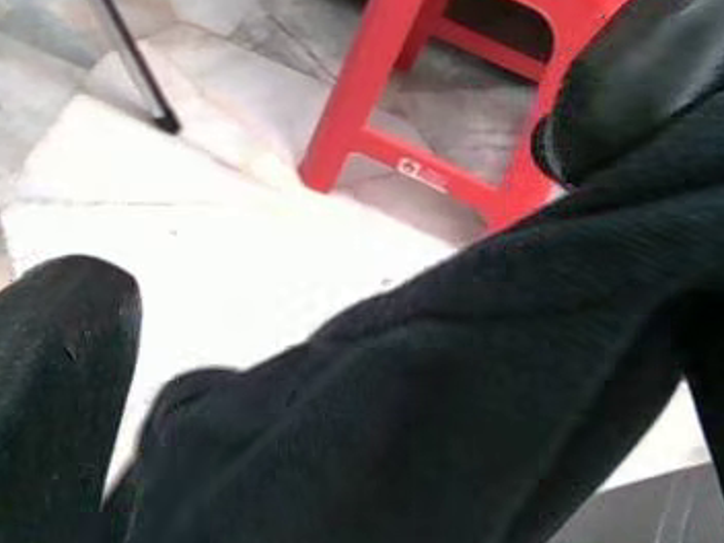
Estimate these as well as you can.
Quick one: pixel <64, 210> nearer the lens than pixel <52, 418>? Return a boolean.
False
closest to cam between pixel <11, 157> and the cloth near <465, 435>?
cloth near <465, 435>
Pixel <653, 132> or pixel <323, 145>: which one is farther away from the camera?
pixel <323, 145>
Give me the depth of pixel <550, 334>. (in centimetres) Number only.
8.2
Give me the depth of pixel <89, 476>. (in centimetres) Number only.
9.2
